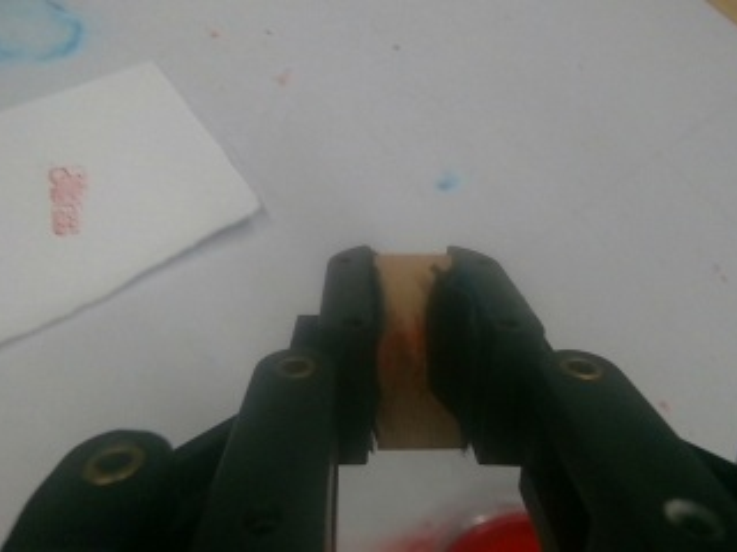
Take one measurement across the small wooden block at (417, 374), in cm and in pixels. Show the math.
Actual span: about 4.0 cm
Endpoints: (416, 253), (419, 449)
Apparent span = sqrt((419 - 416)^2 + (449 - 253)^2) = 196 px
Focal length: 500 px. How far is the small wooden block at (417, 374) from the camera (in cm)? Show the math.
Distance = focal length * actual span / apparent span = 500 * 4.0 / 196 = 10.2 cm
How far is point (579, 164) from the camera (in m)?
0.252
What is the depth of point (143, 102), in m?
0.222
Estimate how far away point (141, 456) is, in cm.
6.0
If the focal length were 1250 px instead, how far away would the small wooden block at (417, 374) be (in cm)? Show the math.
Distance = focal length * actual span / apparent span = 1250 * 4.0 / 196 = 25.5 cm
